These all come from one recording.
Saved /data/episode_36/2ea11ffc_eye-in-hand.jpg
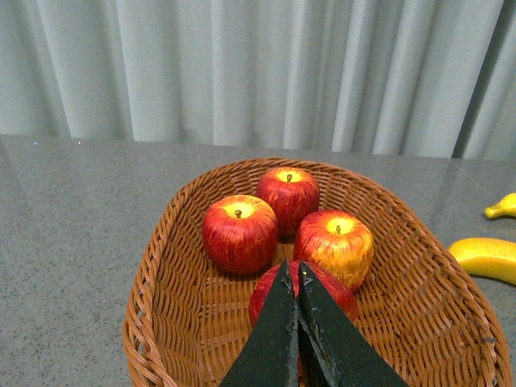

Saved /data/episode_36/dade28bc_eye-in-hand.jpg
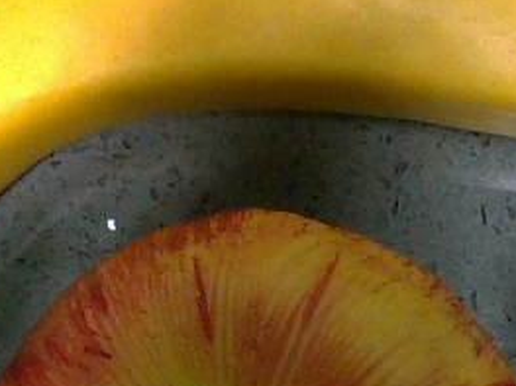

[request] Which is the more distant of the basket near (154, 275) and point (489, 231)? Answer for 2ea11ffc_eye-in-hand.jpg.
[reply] point (489, 231)
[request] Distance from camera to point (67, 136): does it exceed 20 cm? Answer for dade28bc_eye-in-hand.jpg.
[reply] No
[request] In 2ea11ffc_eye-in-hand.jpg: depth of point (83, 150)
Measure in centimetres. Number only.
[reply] 60.2
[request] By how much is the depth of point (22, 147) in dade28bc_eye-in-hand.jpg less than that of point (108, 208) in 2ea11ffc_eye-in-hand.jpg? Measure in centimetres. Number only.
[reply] 28.9
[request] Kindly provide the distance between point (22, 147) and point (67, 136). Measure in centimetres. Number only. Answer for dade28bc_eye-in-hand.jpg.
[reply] 0.8
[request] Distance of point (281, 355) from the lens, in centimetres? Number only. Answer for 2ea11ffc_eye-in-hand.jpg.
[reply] 6.0
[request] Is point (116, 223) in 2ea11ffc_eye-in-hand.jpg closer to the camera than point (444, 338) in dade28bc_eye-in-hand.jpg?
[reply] No
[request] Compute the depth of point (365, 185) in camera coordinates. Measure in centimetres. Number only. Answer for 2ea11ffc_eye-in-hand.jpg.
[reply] 36.5
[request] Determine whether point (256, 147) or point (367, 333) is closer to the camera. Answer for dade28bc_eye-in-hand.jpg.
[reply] point (367, 333)
